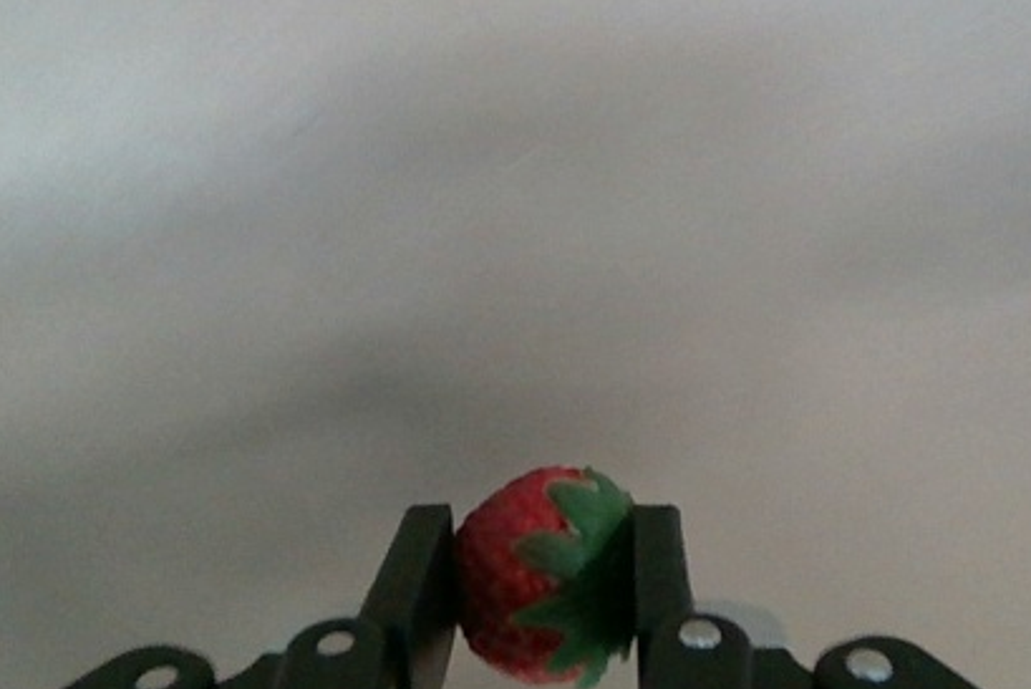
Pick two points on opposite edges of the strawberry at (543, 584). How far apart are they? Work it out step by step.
Actual span: about 3.1 cm
Edges: (543, 468), (543, 682)
Span in pixels = 682 - 468 = 214 px
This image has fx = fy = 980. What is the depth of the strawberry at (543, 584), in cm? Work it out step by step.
Distance from the camera = focal length * actual span / span in pixels = 980 * 3.1 / 214 = 14.2 cm
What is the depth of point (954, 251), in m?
0.268
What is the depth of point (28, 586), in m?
0.318
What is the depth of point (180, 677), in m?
0.108
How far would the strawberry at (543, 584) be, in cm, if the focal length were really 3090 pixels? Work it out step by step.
Distance from the camera = focal length * actual span / span in pixels = 3090 * 3.1 / 214 = 44.8 cm
